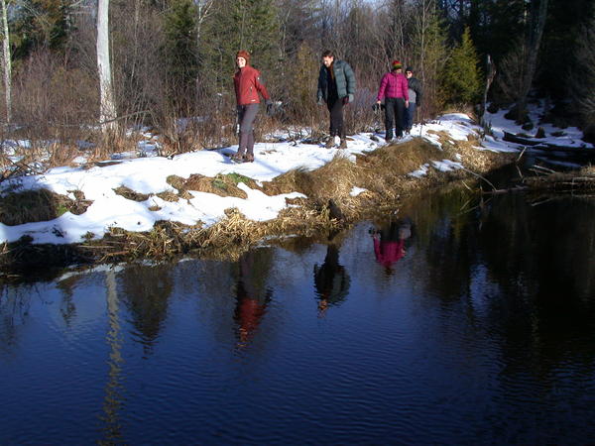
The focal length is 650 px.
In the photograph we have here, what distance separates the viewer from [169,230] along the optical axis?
9.35 m

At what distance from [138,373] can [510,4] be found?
1533 inches

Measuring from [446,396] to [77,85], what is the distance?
12923mm

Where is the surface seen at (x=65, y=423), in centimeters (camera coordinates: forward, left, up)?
(468, 168, -146)

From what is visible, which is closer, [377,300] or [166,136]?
[377,300]

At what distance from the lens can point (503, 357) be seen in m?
5.59

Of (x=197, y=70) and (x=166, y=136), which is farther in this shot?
(x=197, y=70)

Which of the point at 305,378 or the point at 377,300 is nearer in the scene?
the point at 305,378

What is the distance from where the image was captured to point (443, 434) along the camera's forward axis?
4426 mm

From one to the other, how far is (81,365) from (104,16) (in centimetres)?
1221

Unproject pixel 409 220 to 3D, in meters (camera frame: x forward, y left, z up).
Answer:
(11.22, -1.94, 0.04)

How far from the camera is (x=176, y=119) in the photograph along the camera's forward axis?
13852mm

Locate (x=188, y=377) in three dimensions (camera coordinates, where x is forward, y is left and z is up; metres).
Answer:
(5.35, 0.90, -1.28)

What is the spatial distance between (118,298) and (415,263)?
3.80 meters

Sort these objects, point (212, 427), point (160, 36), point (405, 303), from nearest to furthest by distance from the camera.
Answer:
point (212, 427) < point (405, 303) < point (160, 36)

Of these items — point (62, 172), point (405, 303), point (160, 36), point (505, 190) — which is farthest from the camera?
point (160, 36)

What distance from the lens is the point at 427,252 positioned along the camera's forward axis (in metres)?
9.09

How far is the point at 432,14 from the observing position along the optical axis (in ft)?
91.4

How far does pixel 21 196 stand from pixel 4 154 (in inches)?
73.0

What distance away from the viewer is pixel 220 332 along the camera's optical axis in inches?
248

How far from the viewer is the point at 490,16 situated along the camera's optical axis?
139ft

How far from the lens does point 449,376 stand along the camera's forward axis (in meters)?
5.26

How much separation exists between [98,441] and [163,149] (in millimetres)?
9395
